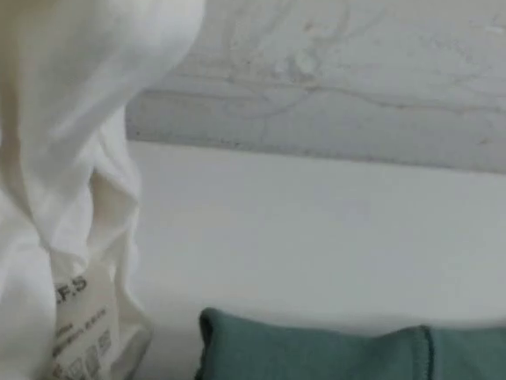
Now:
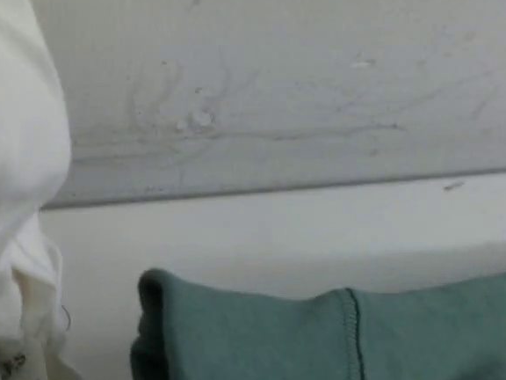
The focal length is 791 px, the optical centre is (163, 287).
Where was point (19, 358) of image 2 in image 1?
[79, 282]
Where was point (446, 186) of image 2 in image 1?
out of view
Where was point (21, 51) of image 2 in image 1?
out of view
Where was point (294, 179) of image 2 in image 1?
[389, 156]
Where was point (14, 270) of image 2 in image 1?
[94, 169]
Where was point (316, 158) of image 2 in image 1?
[418, 137]
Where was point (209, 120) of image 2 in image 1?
[312, 68]
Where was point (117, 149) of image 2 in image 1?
[200, 85]
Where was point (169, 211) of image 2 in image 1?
[250, 164]
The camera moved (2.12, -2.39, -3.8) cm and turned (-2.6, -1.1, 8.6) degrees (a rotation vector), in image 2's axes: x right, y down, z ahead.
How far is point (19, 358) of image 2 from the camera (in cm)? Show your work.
Match in image 1: (79, 282)
Lens distortion: small
Corrected for the turn = (79, 282) rotated by (2.6, 1.1, -8.6) degrees = (92, 258)
Shift in y = 258 - 358 = -100 px
Pixels from centre = 258 - 287 = -29 px
Depth = (focal length × move down - pixels from centre × move ahead) / shift = (791 × (-2.39) - (-29) × (-3.8)) / (-100) = (-1890.49 - 110.2) / (-100) = -2000.69 / (-100) = 20.0 cm
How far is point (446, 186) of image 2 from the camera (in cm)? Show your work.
Match in image 1: out of view, so can't triangulate
Estimated depth ≈ 27.9 cm
